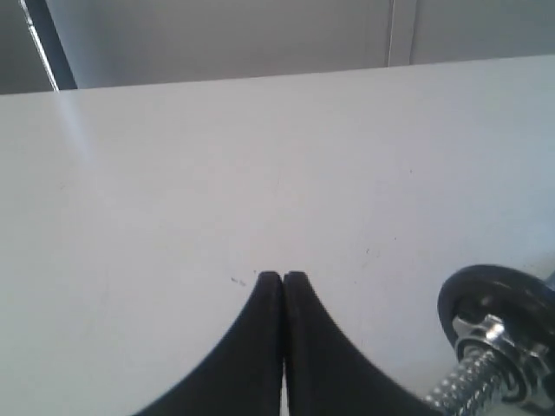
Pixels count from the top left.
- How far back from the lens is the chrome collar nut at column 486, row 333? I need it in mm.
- 202 mm.
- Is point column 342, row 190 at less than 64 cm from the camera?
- Yes.
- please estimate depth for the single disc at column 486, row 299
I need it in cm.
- 20.5 cm.
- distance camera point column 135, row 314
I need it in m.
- 0.298 m.
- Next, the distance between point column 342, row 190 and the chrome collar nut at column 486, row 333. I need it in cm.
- 22.5 cm.
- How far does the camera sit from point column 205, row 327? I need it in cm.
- 28.4 cm.
